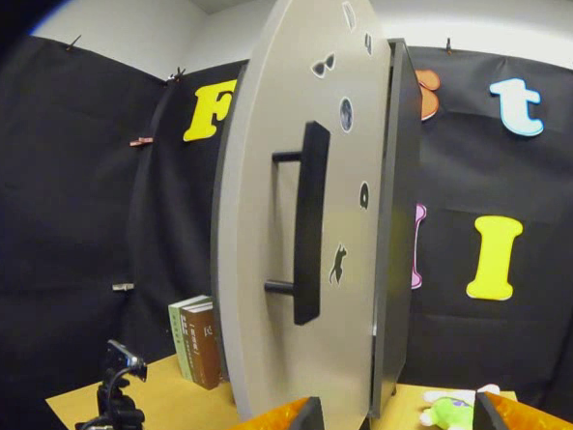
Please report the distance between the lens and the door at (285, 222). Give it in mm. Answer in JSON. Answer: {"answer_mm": 225}
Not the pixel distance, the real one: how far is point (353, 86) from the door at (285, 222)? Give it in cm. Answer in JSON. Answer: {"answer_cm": 23}
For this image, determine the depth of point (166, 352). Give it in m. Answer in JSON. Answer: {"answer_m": 1.22}
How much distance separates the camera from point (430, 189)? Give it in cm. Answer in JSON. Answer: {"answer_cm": 88}
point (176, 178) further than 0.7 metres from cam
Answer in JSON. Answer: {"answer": true}
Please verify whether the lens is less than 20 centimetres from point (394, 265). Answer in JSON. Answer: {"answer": false}
